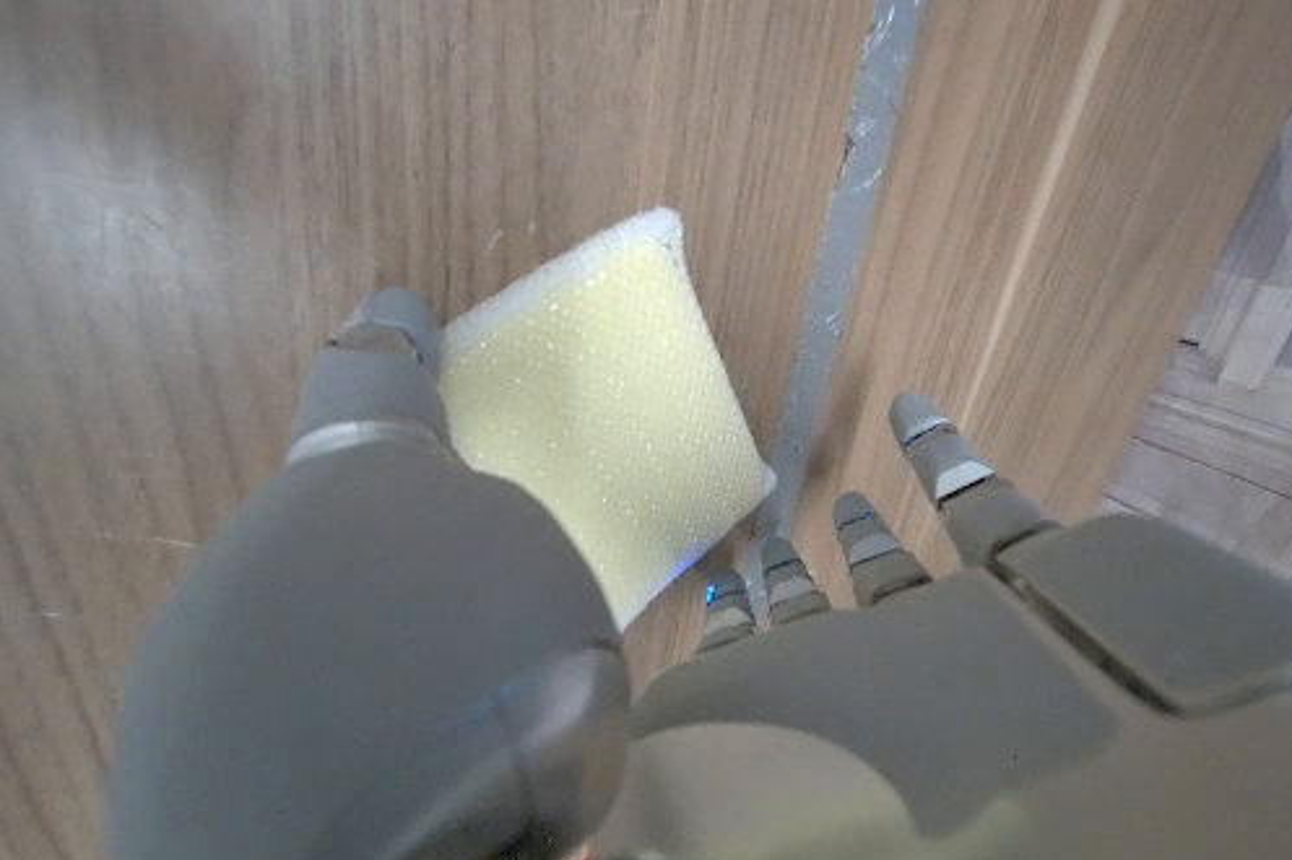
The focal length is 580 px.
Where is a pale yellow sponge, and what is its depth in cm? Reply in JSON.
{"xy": [594, 411], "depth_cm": 15.7}
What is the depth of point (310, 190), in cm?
12.3
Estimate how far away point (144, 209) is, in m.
0.112
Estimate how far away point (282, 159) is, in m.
0.119
